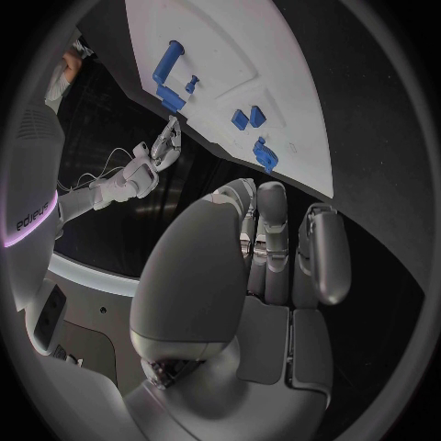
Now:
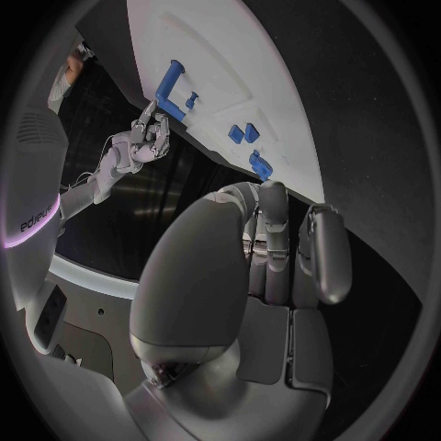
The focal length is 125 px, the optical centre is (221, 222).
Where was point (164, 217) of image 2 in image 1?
[166, 214]
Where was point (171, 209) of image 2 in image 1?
[172, 207]
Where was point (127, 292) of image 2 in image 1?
[129, 290]
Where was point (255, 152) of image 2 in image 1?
[261, 139]
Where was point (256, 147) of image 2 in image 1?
[262, 134]
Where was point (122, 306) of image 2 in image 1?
[124, 304]
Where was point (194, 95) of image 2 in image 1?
[194, 78]
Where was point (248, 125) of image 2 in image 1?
[253, 108]
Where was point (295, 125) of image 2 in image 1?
[305, 106]
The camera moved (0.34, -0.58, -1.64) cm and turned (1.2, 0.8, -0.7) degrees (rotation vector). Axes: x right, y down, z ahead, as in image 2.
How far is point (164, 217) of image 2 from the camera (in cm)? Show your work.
In image 1: (166, 214)
Lens distortion: small
Without the rotation = (166, 214) rotated by (-1.2, -0.8, 0.7) degrees = (164, 216)
Parallax in y = 216 - 217 = -1 px, too small to triangulate
Depth by eye ≈ 119.8 cm
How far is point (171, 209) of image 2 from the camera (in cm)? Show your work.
In image 1: (172, 207)
Lens distortion: small
Without the rotation = (172, 207) rotated by (-1.2, -0.8, 0.7) degrees = (170, 209)
Parallax in x = 170 - 171 = -1 px, too small to triangulate
Depth by eye ≈ 120.0 cm
